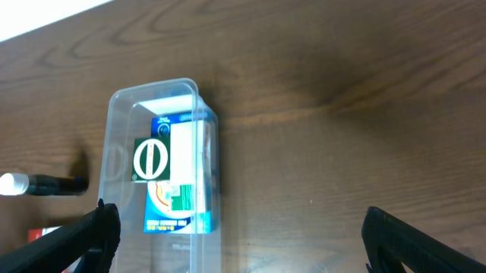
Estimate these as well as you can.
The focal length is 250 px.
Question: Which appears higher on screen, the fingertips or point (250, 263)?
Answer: The fingertips.

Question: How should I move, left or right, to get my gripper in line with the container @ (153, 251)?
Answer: left

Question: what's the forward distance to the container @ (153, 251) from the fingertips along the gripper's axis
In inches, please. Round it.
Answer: 8

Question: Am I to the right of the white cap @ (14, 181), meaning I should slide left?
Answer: Yes.

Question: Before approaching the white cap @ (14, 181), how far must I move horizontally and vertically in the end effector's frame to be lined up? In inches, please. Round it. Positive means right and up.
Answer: [-12, -5]

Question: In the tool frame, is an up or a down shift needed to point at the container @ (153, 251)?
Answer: down

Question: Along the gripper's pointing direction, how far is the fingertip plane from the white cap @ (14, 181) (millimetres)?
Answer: 204

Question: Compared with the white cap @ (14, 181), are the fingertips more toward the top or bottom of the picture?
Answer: Bottom.

